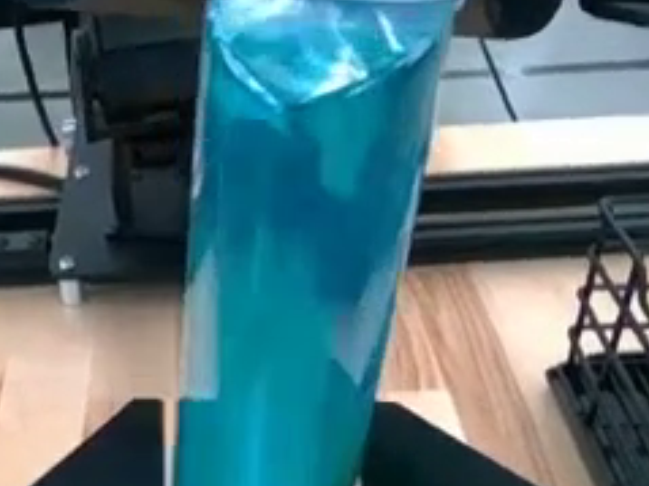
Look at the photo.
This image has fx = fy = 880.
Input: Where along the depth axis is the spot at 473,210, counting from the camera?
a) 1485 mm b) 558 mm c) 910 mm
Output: b
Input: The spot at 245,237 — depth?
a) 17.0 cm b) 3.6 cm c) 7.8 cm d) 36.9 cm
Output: c
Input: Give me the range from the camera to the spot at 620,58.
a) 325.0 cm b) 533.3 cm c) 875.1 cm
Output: a
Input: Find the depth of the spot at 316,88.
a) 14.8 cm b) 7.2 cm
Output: b
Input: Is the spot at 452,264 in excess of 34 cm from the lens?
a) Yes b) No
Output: a
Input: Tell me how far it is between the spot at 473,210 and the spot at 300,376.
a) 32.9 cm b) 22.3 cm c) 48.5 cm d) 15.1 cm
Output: c
